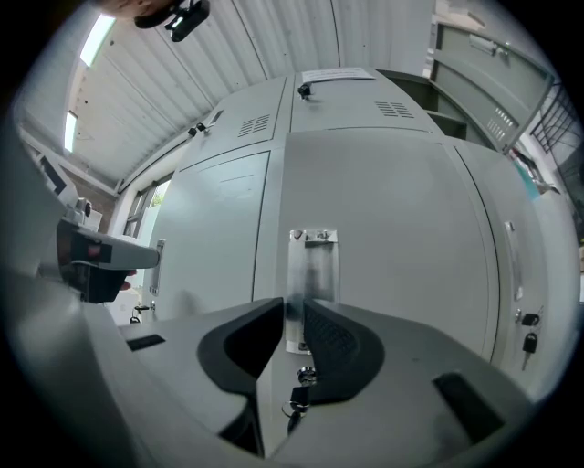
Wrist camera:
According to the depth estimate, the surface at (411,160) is 14.2 cm from the camera.
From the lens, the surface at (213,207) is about 19.6 cm away.
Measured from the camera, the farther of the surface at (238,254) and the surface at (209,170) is the surface at (209,170).
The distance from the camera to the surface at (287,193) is 16.9 cm.
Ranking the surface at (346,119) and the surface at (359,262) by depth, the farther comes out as the surface at (346,119).
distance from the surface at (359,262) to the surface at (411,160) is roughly 16.3 cm
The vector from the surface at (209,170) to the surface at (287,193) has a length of 18.4 cm.
